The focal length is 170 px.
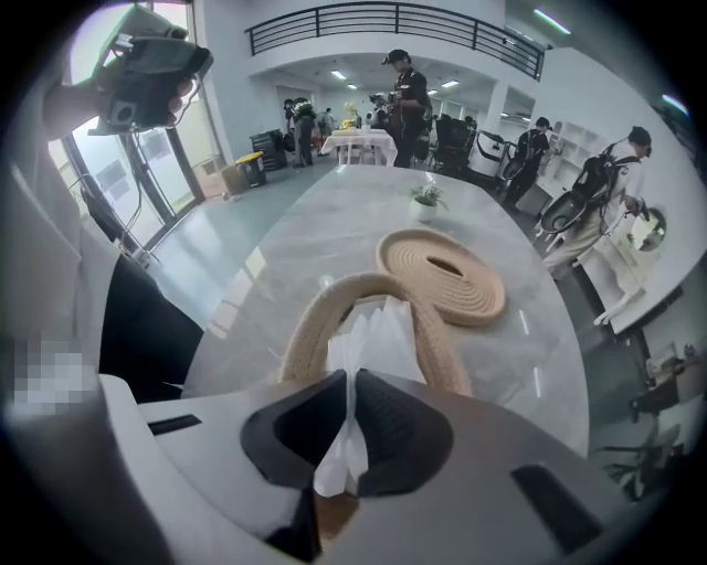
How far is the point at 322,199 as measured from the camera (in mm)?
416

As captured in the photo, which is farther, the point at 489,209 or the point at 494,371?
the point at 489,209

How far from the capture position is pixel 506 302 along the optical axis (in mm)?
221

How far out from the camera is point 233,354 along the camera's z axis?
0.579 ft

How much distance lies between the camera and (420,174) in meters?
0.56

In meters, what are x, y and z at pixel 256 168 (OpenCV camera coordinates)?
(-1.579, -1.887, 2.129)

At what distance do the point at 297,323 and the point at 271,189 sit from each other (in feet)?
9.42

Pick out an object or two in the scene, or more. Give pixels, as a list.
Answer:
- box [322,321]
- tissue [376,338]

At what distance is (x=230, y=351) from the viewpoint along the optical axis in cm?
17.9

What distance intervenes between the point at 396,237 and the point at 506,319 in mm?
231

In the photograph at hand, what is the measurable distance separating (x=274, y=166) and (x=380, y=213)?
368.8 cm

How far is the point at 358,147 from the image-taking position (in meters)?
1.28

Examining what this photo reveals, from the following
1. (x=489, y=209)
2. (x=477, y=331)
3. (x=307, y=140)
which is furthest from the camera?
(x=307, y=140)

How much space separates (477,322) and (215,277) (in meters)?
1.71

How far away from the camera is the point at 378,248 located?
0.882ft

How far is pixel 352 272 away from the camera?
10.11 inches

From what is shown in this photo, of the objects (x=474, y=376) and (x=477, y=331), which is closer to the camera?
(x=474, y=376)

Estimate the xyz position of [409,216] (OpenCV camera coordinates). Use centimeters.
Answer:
(12.7, -15.8, 35.9)
